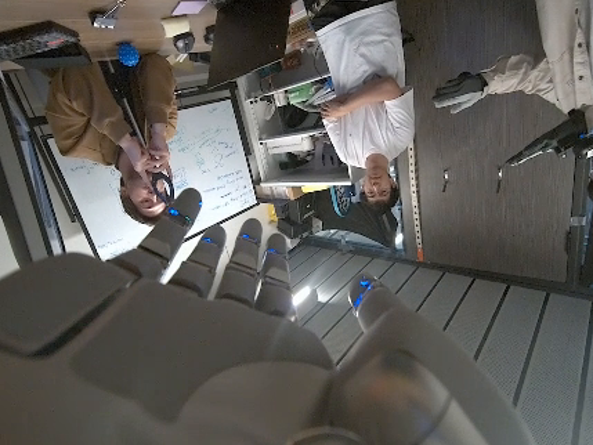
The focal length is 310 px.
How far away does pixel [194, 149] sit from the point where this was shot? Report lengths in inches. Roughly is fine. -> around 80 in
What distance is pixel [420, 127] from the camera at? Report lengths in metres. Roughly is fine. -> around 2.13 m
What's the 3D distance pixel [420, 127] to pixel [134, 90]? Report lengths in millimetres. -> around 1771 mm
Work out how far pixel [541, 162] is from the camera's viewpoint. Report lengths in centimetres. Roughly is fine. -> around 180 cm
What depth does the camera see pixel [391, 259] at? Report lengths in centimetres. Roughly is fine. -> around 260 cm
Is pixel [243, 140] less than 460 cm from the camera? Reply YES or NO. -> YES
